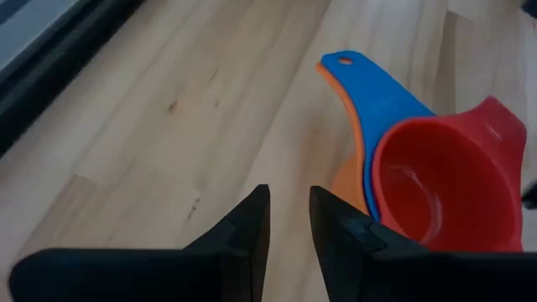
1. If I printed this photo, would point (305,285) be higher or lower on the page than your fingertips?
lower
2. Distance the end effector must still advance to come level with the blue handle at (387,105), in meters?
0.047
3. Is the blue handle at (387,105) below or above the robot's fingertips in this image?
above
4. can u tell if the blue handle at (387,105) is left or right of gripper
right
